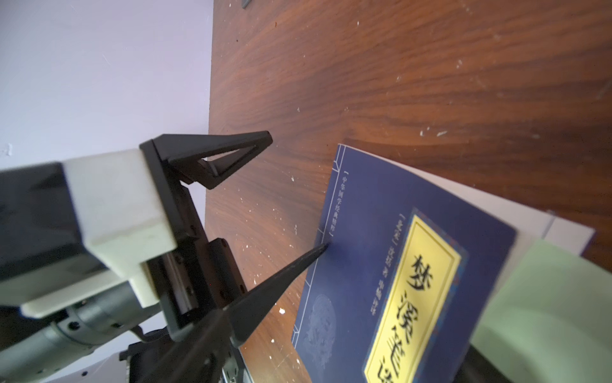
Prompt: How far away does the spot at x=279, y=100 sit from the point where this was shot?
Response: roughly 0.253 m

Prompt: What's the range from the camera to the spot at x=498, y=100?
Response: roughly 0.095 m

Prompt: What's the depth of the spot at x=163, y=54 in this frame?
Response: roughly 0.530 m

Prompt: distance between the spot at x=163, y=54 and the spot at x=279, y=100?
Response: roughly 0.482 m

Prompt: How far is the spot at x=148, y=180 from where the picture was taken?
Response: roughly 0.089 m

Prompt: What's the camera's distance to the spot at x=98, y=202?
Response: roughly 0.079 m

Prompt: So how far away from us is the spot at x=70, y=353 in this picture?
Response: roughly 0.143 m

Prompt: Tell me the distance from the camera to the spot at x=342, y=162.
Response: roughly 0.166 m

